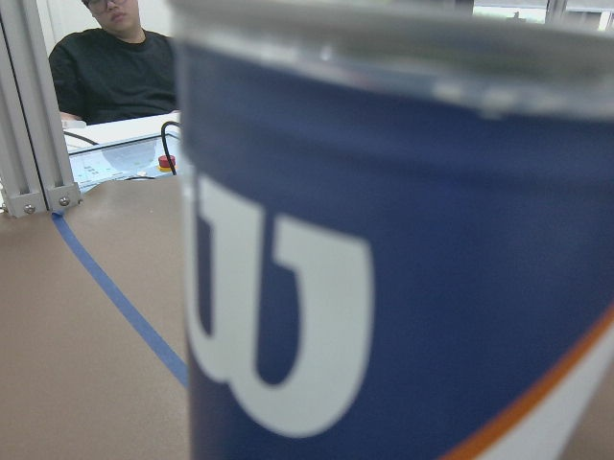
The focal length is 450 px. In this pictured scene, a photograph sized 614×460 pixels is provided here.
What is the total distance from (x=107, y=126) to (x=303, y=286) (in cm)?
106.1

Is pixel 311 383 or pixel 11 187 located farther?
pixel 11 187

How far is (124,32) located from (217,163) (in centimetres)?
144.9

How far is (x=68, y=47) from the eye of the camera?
4.519 ft

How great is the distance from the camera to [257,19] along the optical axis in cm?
23.0

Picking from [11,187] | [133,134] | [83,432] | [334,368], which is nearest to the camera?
[334,368]

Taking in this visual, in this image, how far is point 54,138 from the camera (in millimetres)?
443

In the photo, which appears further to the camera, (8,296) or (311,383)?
(8,296)

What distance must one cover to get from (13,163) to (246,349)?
390mm

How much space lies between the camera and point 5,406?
255 mm

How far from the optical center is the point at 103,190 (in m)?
0.514

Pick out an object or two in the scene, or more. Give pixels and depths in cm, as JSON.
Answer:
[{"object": "person", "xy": [109, 66], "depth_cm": 141.1}]

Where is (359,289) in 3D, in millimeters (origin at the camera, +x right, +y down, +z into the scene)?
(16, 18, 141)

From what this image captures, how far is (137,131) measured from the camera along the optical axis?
1.050m

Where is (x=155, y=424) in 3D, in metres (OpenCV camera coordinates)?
(-0.085, 0.108, 0.249)

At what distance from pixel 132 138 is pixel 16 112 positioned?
55.6 centimetres

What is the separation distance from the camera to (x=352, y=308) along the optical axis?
14.1cm

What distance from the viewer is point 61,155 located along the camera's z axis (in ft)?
1.488
